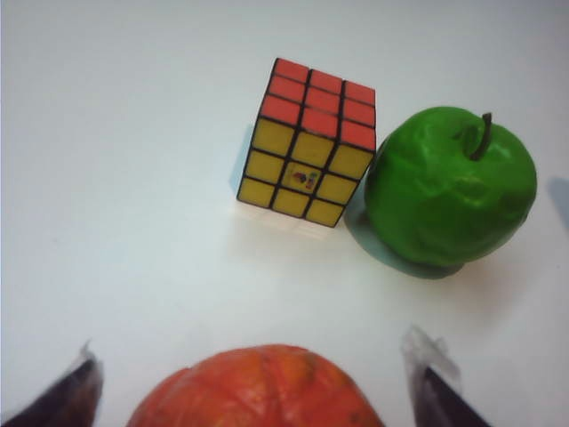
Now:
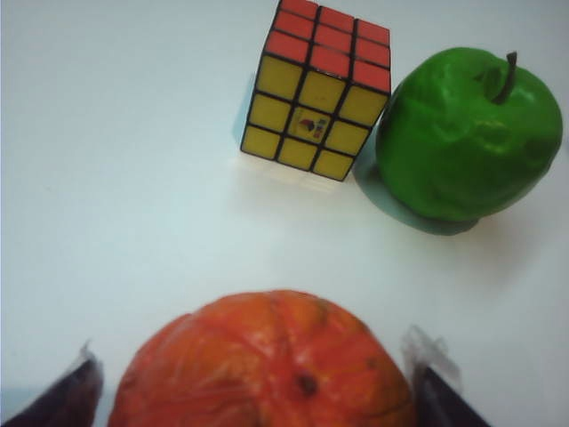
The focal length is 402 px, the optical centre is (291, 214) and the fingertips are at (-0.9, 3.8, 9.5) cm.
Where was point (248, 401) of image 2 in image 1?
out of view
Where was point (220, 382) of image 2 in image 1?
out of view
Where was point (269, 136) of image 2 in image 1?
[264, 187]
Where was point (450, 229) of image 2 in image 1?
[437, 272]
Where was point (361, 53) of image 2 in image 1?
[348, 114]
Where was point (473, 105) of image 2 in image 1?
[451, 162]
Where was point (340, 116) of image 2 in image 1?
[329, 170]
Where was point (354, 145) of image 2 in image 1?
[343, 195]
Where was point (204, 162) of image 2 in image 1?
[203, 211]
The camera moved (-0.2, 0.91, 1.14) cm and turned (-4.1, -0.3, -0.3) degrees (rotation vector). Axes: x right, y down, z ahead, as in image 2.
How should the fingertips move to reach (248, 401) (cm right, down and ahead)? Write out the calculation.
Same point in image 1: out of view, so can't triangulate
Estimated depth ≈ 8.3 cm
Right of the camera = (x − centre x) × depth ÷ focal length = (248 − 291) × 8.3 ÷ 402 = -0.9 cm
Down from the camera = (y − centre y) × depth ÷ focal length = (401 − 214) × 8.3 ÷ 402 = 3.9 cm
Offset = (right, down, depth) − fingertips = (-0.9, 3.9, 8.3) − (-0.9, 3.8, 9.5) = (0.0, 0.1, -1.2) cm
If I closed now, would that point be between the fingertips? yes
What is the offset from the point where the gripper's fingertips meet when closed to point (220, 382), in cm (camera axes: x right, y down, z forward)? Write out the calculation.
Same point in image 1: out of view, so can't triangulate
Estimated depth ≈ 8.6 cm
Right of the camera = (x − centre x) × depth ÷ focal length = (220 − 291) × 8.6 ÷ 402 = -1.5 cm
Down from the camera = (y − centre y) × depth ÷ focal length = (382 − 214) × 8.6 ÷ 402 = 3.6 cm
Offset = (right, down, depth) − fingertips = (-1.5, 3.6, 8.6) − (-0.9, 3.8, 9.5) = (-0.6, -0.2, -0.9) cm
If I closed now, would that point be between the fingertips? yes
